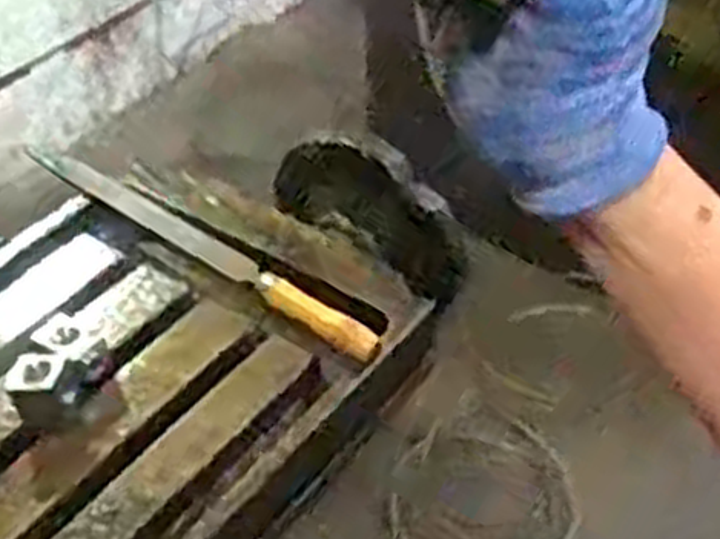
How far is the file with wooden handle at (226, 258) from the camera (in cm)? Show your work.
Edge pixels: (38, 152), (377, 356)
Real span ~ 24.0 cm
Span in pixels = sqrt((377 - 38)**2 + (356 - 152)**2) = 396 px
Focal length ~ 1130 px
Distance = focal length * real span / span in pixels = 1130 * 24.0 / 396 = 68.5 cm
